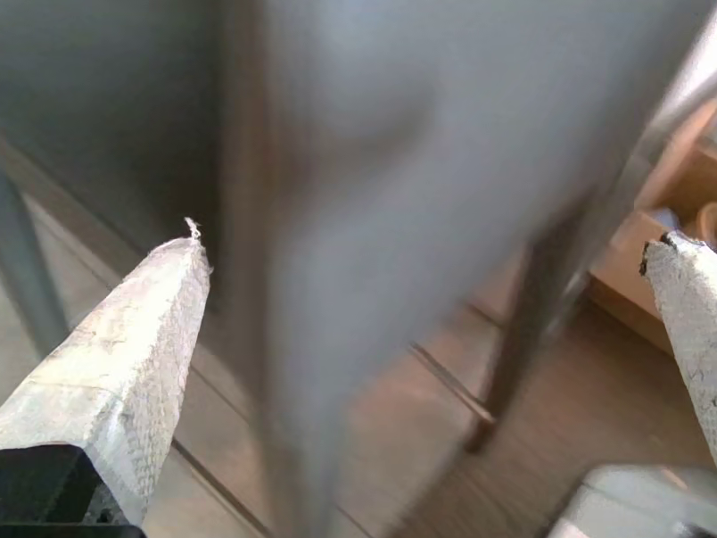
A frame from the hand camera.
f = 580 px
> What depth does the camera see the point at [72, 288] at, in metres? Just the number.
0.972
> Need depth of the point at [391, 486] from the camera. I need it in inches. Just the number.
31.3
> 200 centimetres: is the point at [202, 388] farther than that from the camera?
No.
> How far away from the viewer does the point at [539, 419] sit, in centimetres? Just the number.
89.2
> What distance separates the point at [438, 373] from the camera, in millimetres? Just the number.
929
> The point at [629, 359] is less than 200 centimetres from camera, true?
Yes.
